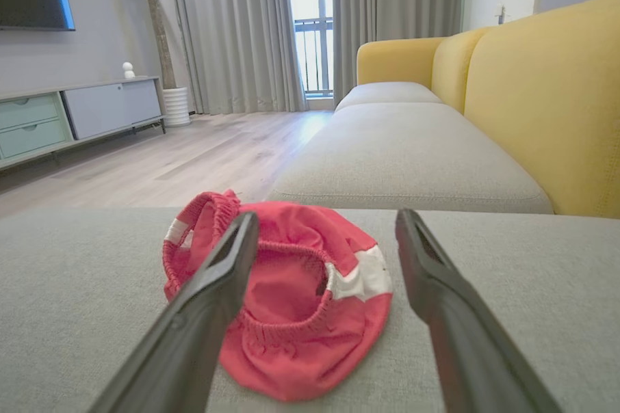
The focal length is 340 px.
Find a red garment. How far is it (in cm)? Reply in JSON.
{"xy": [304, 329], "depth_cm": 21.7}
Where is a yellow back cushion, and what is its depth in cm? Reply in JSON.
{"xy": [612, 96], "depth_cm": 50.5}
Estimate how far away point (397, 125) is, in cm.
104.6
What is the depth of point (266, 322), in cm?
22.9
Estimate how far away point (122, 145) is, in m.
2.705
